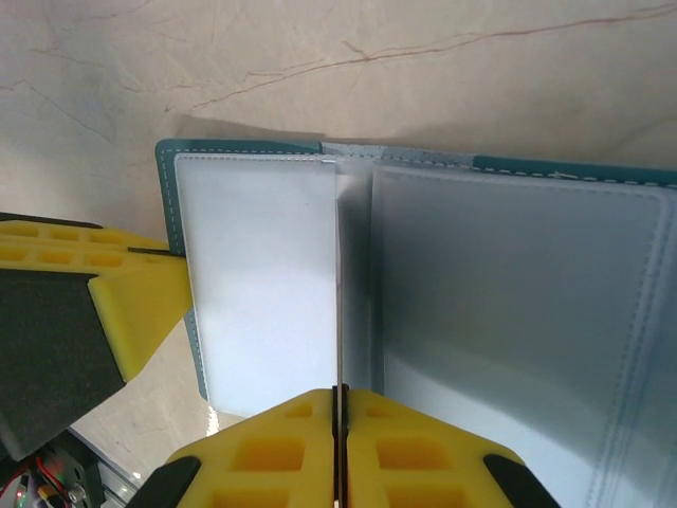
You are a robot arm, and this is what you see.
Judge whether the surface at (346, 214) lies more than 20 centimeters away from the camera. Nope
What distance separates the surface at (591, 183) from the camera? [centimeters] It's 8.1 centimeters away.
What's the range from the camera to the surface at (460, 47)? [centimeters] Its depth is about 8.9 centimeters.
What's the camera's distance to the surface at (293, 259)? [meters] The camera is 0.123 meters from the surface at (293, 259).
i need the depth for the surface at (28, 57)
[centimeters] Estimated at 17.3 centimeters.
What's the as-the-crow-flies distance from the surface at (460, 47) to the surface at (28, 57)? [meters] approx 0.181 meters
